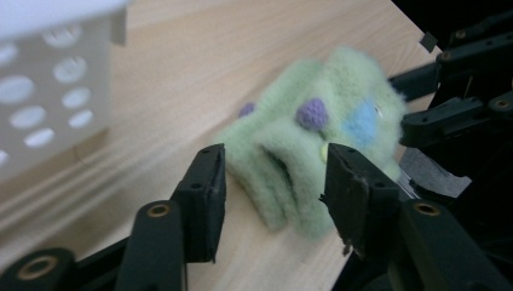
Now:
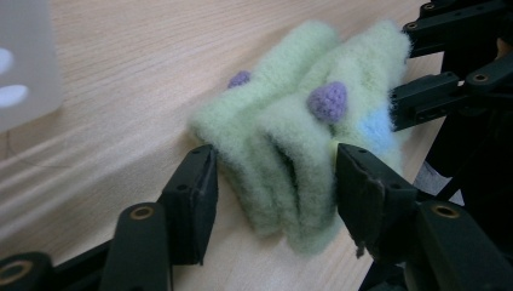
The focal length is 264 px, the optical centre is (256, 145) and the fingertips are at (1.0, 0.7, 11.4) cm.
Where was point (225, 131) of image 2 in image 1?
[235, 149]
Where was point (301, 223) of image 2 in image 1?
[300, 212]
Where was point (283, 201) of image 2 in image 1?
[282, 196]
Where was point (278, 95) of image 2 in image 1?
[275, 118]
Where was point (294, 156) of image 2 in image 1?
[283, 158]
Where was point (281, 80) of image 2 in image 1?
[277, 107]
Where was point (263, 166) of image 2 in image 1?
[263, 171]
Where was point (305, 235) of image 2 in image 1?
[304, 222]
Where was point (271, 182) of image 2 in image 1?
[272, 183]
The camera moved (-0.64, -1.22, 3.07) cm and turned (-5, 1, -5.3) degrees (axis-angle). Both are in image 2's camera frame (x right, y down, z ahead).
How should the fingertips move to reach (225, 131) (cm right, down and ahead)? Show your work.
Match in image 1: (235, 149)
Lens distortion: small
With the camera's turn undone = (235, 149) rotated by (5, -1, 5.3) degrees = (231, 124)
Parallax in y = 124 - 131 = -7 px, too small to triangulate
Estimated depth ≈ 10.3 cm
Right of the camera = (x - centre x) × depth / focal length = (225 - 256) × 10.3 / 264 = -1.2 cm
Down from the camera = (y - centre y) × depth / focal length = (131 - 145) × 10.3 / 264 = -0.5 cm
From the fingertips = (right, down, depth) - fingertips = (-1.2, -0.5, 10.3) - (1.0, 0.7, 11.4) = (-2.2, -1.2, -1.1) cm
Would the fingertips close on that exact spot? maybe
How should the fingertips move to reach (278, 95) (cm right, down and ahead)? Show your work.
Match in image 1: (275, 118)
Lens distortion: small
With the camera's turn undone = (275, 118) rotated by (5, -1, 5.3) degrees = (274, 96)
Parallax in x = 274 - 278 = -4 px, too small to triangulate
Estimated depth ≈ 12.1 cm
Right of the camera = (x - centre x) × depth / focal length = (278 - 256) × 12.1 / 264 = 1.0 cm
Down from the camera = (y - centre y) × depth / focal length = (95 - 145) × 12.1 / 264 = -2.3 cm
From the fingertips = (right, down, depth) - fingertips = (1.0, -2.3, 12.1) - (1.0, 0.7, 11.4) = (0.0, -3.0, 0.7) cm
Would the fingertips close on that exact spot? no
